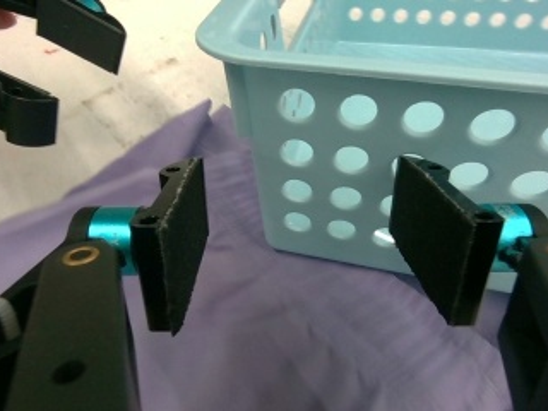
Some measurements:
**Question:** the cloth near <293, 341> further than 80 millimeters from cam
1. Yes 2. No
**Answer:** 1

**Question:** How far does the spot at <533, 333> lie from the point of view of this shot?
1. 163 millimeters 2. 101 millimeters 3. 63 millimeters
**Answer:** 3

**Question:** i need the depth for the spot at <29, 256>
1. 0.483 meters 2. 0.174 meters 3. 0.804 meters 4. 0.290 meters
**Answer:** 2

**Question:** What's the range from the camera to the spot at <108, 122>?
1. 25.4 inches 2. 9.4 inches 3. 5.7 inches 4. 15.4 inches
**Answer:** 2

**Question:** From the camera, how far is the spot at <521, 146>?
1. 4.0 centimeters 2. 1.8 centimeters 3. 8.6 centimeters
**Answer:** 3

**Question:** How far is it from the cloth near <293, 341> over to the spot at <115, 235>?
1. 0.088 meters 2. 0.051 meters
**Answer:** 1

